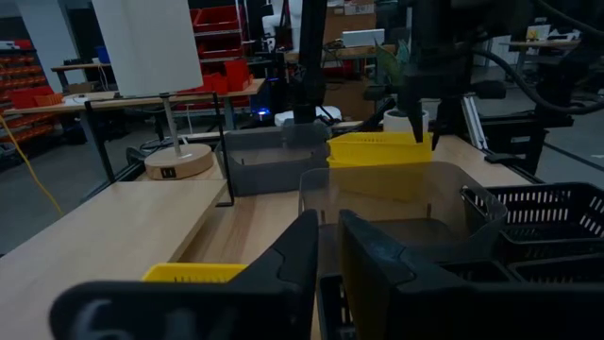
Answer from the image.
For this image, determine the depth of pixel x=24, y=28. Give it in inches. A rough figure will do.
141 inches
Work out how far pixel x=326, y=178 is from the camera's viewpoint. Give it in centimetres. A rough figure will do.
43 centimetres
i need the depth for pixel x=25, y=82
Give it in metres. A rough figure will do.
3.31 metres
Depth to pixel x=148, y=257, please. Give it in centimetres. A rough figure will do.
32 centimetres
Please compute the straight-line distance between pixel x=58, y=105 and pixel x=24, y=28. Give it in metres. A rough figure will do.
2.37 metres
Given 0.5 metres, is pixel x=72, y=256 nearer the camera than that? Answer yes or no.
Yes
